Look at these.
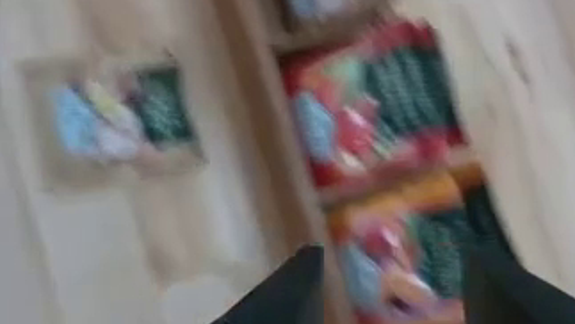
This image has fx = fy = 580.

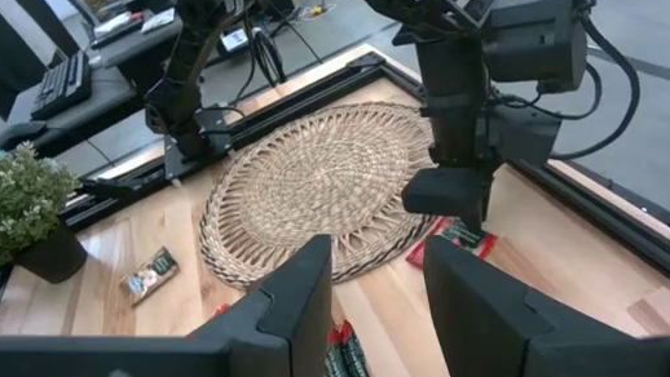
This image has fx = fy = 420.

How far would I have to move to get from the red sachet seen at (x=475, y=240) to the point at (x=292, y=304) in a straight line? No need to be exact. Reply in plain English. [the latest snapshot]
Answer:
About 40 centimetres, straight-line.
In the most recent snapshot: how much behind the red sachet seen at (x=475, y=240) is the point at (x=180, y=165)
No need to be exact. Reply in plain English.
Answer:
Looks like 29 centimetres.
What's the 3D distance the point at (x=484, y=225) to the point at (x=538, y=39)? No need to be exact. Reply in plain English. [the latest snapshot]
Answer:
Just about 21 centimetres.
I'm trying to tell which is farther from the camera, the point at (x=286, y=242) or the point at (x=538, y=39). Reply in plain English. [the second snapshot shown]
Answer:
My answer is the point at (x=286, y=242).
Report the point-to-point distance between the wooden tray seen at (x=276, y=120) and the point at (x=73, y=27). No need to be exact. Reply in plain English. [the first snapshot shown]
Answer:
Straight line: 12 centimetres.
